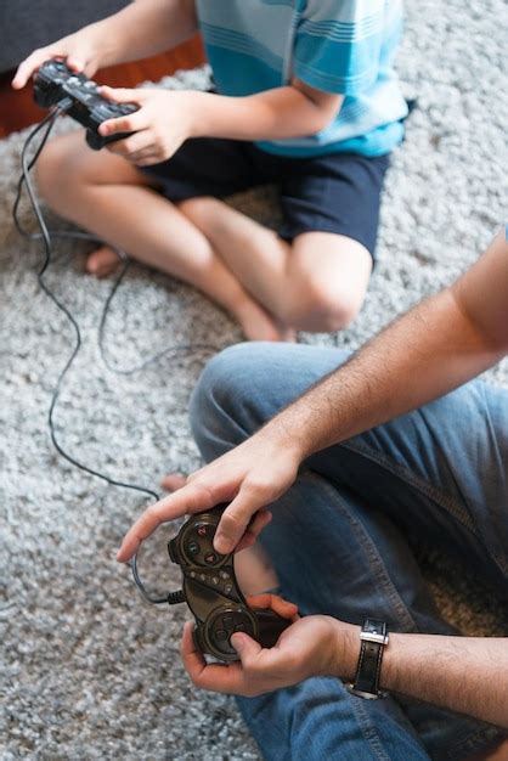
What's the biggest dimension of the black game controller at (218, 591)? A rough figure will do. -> 14 cm
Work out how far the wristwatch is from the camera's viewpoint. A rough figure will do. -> 132 cm
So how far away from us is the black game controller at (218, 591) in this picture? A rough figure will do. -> 134 cm
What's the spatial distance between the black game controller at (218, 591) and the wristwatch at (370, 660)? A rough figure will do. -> 15 cm
